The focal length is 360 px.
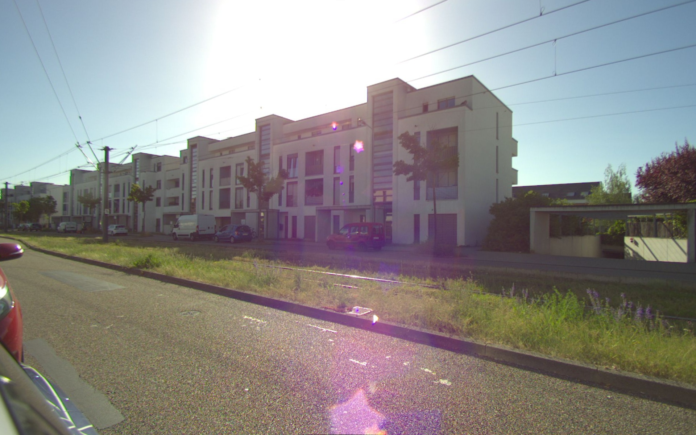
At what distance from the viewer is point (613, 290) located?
26.8ft

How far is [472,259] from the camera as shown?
1792cm

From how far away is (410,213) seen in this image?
28.2 m

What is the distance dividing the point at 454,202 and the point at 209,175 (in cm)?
3344

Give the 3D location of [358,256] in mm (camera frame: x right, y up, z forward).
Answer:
(837, -2003, 18694)

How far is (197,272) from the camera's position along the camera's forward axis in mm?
9469

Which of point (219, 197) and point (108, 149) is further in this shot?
point (219, 197)

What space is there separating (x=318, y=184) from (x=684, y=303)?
2937 centimetres

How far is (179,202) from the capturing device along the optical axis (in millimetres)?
55074

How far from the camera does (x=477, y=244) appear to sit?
27130mm

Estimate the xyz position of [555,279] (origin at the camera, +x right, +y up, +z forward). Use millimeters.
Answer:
(6266, -1808, 10662)

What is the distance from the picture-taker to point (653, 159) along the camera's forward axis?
27.1m

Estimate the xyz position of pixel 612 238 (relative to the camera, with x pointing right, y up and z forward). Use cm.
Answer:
(2594, -210, 3475)

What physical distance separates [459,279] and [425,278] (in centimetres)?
91

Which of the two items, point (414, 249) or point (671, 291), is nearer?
point (671, 291)

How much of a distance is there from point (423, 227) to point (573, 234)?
10941 millimetres

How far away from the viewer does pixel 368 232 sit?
21385 millimetres

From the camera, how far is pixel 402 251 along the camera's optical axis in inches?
859

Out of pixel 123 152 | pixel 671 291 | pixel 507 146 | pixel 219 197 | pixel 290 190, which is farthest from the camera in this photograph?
pixel 219 197

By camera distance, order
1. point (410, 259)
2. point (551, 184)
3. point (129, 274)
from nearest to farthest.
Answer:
point (129, 274), point (410, 259), point (551, 184)

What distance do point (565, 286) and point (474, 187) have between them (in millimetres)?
18640

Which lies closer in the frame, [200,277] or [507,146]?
[200,277]

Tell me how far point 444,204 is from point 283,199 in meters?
17.7
